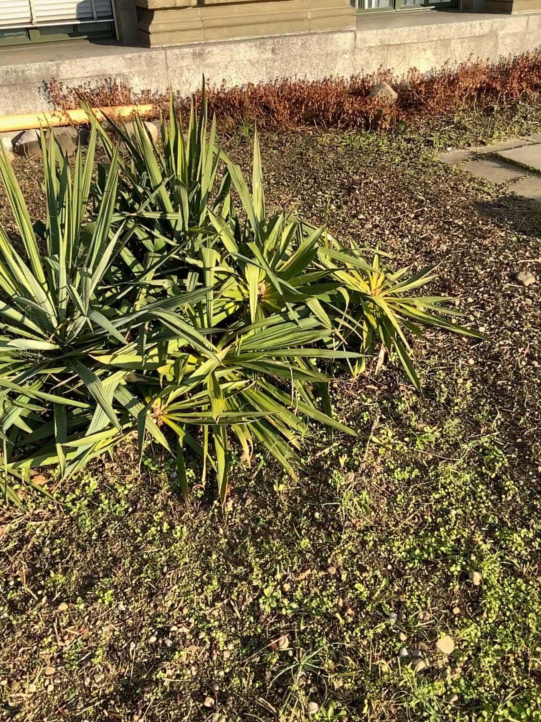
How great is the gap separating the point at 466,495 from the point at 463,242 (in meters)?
1.71

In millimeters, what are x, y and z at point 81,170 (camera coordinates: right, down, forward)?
(-595, -598, 2002)

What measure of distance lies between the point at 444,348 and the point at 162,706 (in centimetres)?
157

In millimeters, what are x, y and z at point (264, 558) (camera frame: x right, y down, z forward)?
(-15, 523, 1688)

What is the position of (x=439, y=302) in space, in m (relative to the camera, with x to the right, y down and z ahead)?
(0.70, -0.24, 2.66)

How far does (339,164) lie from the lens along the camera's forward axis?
4.35 m

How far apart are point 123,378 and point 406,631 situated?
107 centimetres

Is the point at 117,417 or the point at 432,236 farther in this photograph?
the point at 432,236

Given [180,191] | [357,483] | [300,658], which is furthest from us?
[180,191]

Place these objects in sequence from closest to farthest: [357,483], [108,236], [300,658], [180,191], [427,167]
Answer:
[300,658], [357,483], [108,236], [180,191], [427,167]

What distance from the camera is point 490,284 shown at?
277 centimetres

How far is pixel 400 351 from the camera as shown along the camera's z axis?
234cm

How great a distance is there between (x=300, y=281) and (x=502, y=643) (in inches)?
52.1

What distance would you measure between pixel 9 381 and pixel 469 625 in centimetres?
134

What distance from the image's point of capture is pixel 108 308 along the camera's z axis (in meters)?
2.11

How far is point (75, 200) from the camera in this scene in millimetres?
2006

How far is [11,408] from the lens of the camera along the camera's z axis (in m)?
1.77

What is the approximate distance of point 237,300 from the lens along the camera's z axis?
2229 mm

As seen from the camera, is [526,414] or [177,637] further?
[526,414]

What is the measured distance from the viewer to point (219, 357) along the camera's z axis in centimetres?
203

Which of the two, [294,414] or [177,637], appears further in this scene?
[294,414]

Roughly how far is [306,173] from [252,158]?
1731mm

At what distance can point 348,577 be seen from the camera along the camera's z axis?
1.63 metres
